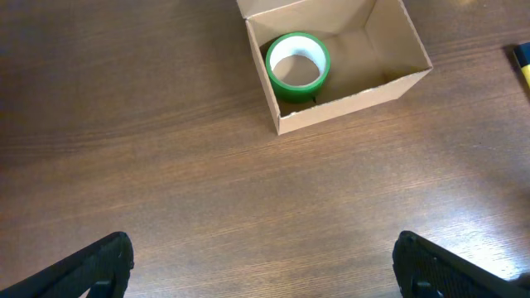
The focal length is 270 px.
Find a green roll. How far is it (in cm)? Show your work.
Pixel: (301, 44)
Endpoints: (298, 32), (298, 103)
Size in pixels = 103 - 32 = 71 px
True size: about 9.8 cm
Depth = focal length * true size / size in pixels = 270 * 9.8 / 71 = 37.3 cm
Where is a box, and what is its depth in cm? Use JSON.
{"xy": [365, 30], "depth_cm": 43.7}
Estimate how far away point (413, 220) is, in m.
0.378
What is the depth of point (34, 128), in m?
0.442
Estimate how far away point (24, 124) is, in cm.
44.4
